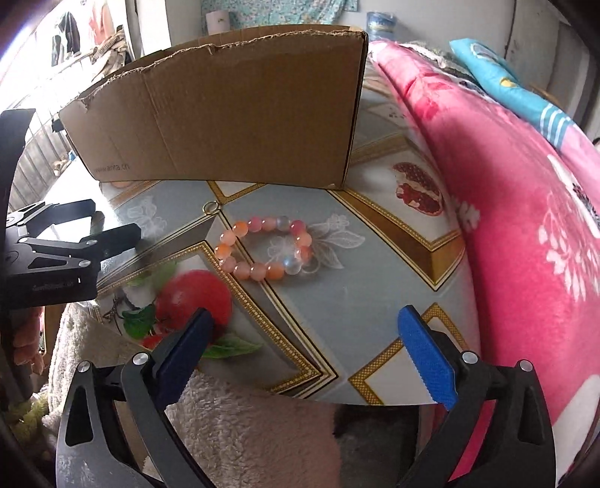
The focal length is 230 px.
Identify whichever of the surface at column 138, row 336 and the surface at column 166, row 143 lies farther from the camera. Between the surface at column 138, row 336 and the surface at column 166, row 143, the object deeper in the scene is the surface at column 166, row 143.
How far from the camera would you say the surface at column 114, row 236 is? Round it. As far as I can tell, the surface at column 114, row 236 is 11 centimeters from the camera.
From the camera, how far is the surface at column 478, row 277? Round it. Relative to the camera, the surface at column 478, row 277 sits at a depth of 17 centimeters.
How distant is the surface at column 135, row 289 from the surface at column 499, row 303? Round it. From the surface at column 499, row 303 to the surface at column 135, row 289 it is 28 centimeters.
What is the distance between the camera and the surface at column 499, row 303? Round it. The distance from the camera to the surface at column 499, row 303 is 14 centimeters.
